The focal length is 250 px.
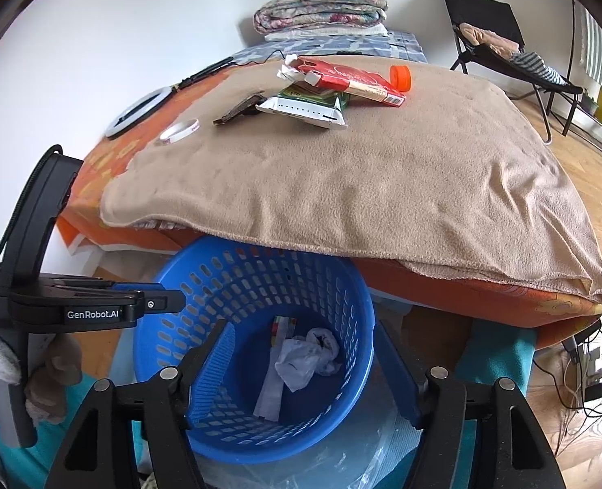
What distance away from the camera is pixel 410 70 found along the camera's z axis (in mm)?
370

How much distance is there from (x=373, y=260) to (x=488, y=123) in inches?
11.58

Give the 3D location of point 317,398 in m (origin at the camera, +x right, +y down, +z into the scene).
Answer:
(0.024, 0.224, 0.315)

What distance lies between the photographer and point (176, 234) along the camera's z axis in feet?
1.073

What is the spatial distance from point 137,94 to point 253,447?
1.053m

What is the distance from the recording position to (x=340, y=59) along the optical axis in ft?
1.406

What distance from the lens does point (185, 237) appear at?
1.050 ft

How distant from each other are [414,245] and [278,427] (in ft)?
0.936

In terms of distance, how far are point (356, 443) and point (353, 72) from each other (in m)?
0.523

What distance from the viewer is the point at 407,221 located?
172 millimetres

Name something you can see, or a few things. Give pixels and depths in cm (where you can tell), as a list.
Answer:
- tan blanket (370,174): 20.4 cm
- orange cap (400,77): 28.0 cm
- red carton (350,83): 22.7 cm
- crumpled white bag (306,355): 35.5 cm
- black chair (483,13)
- white packet (303,111): 22.7 cm

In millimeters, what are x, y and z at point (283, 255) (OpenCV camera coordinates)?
(-21, 13, 298)

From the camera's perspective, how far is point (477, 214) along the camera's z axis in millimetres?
168

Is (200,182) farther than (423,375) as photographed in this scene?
Yes

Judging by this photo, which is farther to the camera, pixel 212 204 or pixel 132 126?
pixel 132 126

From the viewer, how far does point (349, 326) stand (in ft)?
0.874

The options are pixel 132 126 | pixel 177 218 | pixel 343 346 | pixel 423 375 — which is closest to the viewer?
pixel 423 375

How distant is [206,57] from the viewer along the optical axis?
0.899 metres
